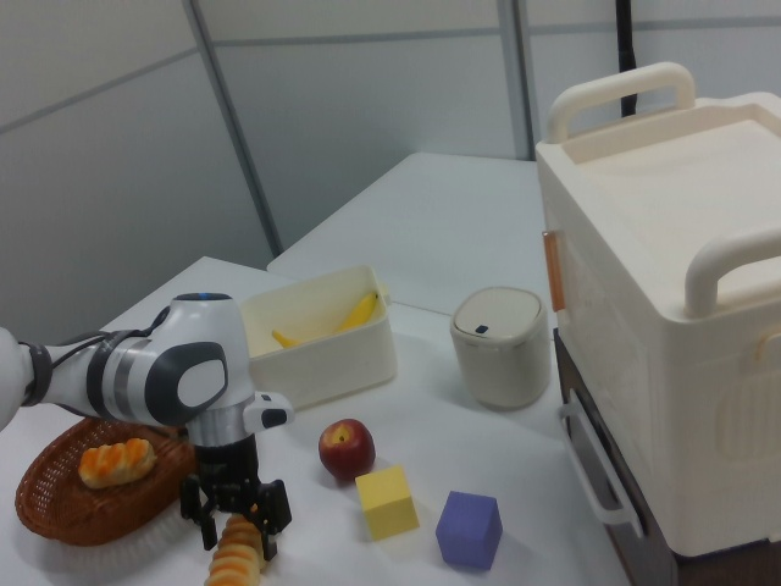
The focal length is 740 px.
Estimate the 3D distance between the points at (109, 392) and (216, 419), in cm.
13.3
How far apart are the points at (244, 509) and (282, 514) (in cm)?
4.8
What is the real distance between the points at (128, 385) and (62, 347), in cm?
10.3
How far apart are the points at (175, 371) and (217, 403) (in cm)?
10.3
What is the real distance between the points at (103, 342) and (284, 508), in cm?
30.4
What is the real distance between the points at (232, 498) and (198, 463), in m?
0.06
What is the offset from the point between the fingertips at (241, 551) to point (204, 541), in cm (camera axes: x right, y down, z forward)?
-4.9, -1.1, 0.5
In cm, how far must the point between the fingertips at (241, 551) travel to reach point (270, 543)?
5.7
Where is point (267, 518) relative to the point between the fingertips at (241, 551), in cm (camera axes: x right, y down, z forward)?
3.9, -5.0, -2.2
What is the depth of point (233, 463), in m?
0.90
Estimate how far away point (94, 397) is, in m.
0.81
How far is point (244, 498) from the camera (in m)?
0.93
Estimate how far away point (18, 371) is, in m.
0.62
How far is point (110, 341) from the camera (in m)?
0.84
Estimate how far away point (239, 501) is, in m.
0.93
